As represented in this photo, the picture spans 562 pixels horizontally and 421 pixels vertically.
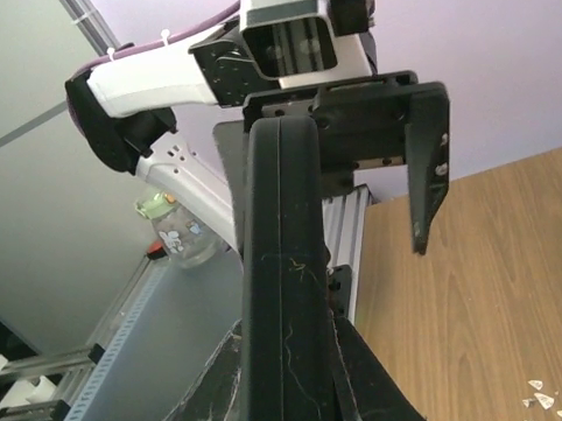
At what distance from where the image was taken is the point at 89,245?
115.3 centimetres

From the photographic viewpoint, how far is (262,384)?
67mm

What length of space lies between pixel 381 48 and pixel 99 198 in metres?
0.716

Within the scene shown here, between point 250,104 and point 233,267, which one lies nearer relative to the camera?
point 250,104

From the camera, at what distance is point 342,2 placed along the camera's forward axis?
203 mm

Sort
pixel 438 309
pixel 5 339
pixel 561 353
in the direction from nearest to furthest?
pixel 561 353 → pixel 438 309 → pixel 5 339

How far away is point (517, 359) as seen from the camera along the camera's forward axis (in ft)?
1.509

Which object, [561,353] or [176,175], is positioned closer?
[561,353]

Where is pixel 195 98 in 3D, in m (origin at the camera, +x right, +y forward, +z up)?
(-0.078, 0.411, 0.101)

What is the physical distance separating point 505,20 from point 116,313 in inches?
34.73

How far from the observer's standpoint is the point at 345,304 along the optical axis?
2.097 feet

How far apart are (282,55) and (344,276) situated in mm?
497

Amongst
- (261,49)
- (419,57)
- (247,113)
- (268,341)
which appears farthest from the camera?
(419,57)

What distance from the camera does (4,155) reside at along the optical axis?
103.9cm

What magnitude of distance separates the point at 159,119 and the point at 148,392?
0.431 meters

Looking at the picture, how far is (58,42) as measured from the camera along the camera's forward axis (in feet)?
2.769

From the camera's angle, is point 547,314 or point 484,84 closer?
point 547,314

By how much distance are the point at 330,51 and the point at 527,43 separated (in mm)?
570

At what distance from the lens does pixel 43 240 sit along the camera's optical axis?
117.8cm

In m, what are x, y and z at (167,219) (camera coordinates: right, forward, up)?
(-0.220, 0.894, -0.018)

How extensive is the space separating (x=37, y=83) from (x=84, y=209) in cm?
31.0

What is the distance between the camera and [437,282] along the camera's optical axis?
0.592 metres

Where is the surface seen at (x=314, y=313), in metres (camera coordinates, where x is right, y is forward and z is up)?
(0.005, 0.066, -0.015)
